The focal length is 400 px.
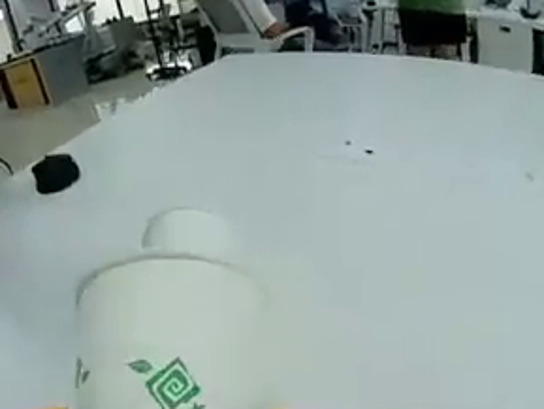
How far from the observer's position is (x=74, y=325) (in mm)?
264

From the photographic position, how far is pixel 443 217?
1.144ft

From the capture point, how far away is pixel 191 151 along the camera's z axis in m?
0.524

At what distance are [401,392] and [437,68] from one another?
798 mm

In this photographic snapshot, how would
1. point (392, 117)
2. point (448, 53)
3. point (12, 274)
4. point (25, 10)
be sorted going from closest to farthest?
point (12, 274), point (392, 117), point (448, 53), point (25, 10)

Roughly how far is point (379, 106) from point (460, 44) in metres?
1.860

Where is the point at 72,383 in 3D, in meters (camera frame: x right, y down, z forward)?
(-0.125, 0.119, 0.218)

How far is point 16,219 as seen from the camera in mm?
414

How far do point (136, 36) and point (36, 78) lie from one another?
1.458 meters

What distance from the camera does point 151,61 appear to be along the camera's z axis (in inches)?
191.16

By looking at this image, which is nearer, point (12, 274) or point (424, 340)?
point (424, 340)

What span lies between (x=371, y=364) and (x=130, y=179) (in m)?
0.364

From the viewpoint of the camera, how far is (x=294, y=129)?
21.84 inches

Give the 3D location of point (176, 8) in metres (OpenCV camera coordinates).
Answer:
(-1.152, -2.677, 4.824)

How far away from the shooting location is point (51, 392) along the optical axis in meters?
0.210

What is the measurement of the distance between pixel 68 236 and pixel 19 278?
0.235ft

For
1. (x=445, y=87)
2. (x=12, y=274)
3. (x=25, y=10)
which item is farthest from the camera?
(x=25, y=10)

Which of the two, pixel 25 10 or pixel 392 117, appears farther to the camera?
pixel 25 10

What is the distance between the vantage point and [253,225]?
36.3cm

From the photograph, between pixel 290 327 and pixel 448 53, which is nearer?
pixel 290 327

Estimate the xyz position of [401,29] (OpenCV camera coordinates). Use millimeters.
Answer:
(840, -1033, 2159)

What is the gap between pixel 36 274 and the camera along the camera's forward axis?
1.050 ft

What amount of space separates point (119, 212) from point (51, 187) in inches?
5.62
